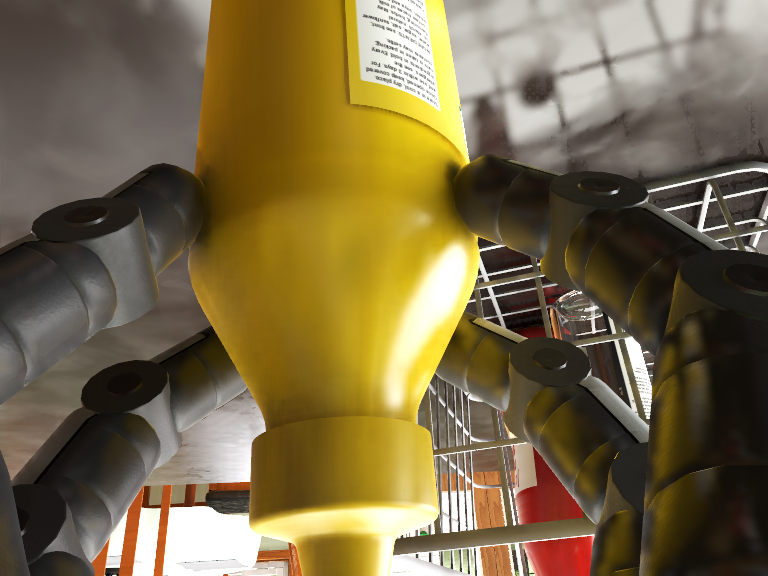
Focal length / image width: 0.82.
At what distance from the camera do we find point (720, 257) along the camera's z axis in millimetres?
85

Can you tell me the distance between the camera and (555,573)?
0.355 metres

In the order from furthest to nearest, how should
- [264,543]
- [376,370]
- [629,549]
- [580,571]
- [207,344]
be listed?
[264,543]
[580,571]
[207,344]
[376,370]
[629,549]

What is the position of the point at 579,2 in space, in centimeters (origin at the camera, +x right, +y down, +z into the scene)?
(6.4, -9.3, 20.7)

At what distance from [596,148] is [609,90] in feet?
0.111

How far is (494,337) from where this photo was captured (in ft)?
0.441

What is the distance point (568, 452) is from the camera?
11.1cm

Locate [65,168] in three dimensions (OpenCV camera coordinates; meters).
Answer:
(-0.131, -0.049, 0.262)

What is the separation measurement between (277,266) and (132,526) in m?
2.460

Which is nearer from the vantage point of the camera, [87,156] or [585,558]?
[87,156]

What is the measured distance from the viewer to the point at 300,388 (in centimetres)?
11.0

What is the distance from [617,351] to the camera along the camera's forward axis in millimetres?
349

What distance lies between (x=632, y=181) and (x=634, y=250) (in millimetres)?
23

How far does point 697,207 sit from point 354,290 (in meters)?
0.267

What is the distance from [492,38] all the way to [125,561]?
2.393 m

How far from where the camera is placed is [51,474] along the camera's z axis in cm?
10.3

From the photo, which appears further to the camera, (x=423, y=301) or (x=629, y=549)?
(x=423, y=301)

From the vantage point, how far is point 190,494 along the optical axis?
2913mm

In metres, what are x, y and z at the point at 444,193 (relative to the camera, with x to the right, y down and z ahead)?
(0.011, -0.018, 0.120)

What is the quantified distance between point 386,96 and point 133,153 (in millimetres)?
170

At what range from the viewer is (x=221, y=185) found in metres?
0.118

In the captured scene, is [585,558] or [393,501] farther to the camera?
[585,558]

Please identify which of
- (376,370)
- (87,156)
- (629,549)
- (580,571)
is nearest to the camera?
(629,549)
